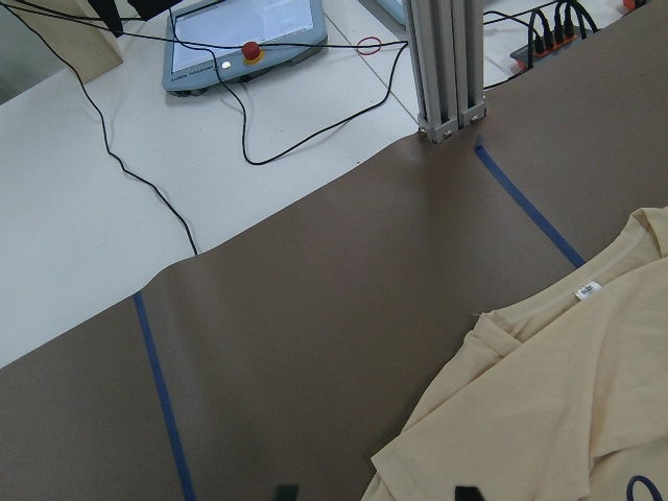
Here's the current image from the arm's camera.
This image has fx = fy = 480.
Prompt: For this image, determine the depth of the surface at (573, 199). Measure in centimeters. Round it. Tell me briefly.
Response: I'd say 45 cm.

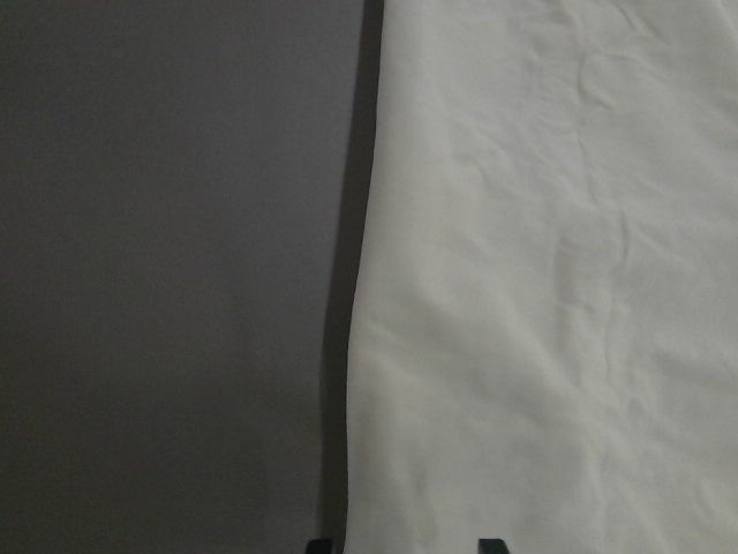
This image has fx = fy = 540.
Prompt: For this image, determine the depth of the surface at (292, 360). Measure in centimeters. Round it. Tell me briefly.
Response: I'd say 18 cm.

